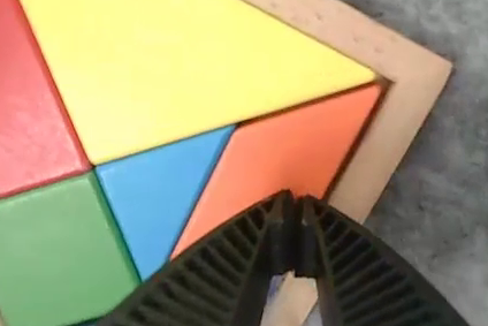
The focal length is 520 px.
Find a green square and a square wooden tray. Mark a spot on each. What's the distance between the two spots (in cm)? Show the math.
Green square: at (42, 265), depth ≈ 13.4 cm
Square wooden tray: at (404, 119), depth ≈ 12.4 cm
Offset across the image ≈ 9.8 cm
Depth offset = 13.4 − 12.4 = 1.0 cm
Straight-line distance = √(offset across the image² + depth offset²) = √(9.8² + 1.0²) = 9.9 cm
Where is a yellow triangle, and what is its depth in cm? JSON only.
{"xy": [155, 44], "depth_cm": 12.1}
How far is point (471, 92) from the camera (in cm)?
12.7
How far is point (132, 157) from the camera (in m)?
0.13
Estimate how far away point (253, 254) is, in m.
0.10
